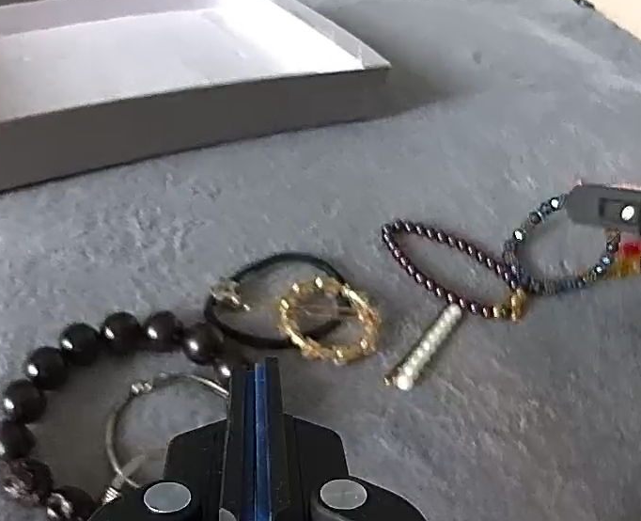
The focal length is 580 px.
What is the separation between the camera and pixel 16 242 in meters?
0.213

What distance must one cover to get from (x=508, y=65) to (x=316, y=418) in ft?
1.433

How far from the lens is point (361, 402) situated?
19.8 cm

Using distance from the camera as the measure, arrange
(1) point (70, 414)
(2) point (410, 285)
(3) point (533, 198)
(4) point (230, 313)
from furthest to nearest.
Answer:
(3) point (533, 198), (2) point (410, 285), (4) point (230, 313), (1) point (70, 414)

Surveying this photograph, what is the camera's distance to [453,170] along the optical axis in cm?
33.3

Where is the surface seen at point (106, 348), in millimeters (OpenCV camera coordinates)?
(-73, 31, 188)

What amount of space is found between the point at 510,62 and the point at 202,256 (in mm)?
416

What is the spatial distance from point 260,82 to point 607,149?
304 mm

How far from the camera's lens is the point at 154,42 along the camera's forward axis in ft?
1.209

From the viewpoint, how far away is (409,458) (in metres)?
0.184

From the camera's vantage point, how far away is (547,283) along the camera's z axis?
27.5 centimetres

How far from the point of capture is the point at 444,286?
0.255 m

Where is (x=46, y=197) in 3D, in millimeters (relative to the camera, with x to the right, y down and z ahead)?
(-121, -27, 236)

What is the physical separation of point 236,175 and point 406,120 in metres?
0.140

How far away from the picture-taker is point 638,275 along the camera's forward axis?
0.981 feet

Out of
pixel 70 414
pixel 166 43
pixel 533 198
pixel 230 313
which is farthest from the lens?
pixel 166 43

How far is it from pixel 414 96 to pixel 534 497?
296mm

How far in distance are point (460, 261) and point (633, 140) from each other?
0.990 ft

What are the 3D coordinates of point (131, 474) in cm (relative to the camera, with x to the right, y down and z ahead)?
(-5.5, 6.5, 15.9)

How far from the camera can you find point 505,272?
0.270 m

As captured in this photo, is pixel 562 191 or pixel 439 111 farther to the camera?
pixel 439 111

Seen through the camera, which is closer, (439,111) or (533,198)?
(533,198)

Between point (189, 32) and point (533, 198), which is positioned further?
point (189, 32)
